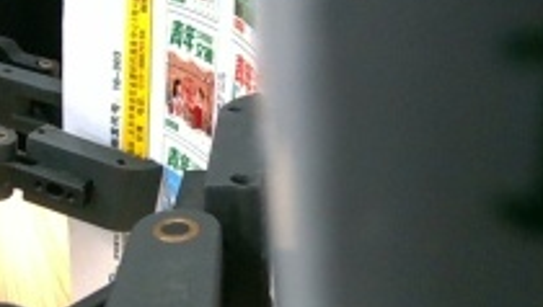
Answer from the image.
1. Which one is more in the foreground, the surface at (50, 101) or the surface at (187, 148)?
the surface at (187, 148)
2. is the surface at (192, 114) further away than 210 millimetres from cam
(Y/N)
N
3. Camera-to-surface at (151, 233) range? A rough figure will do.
around 81 millimetres
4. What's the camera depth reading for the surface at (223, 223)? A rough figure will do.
around 92 millimetres
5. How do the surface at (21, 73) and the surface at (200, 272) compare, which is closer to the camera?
the surface at (200, 272)
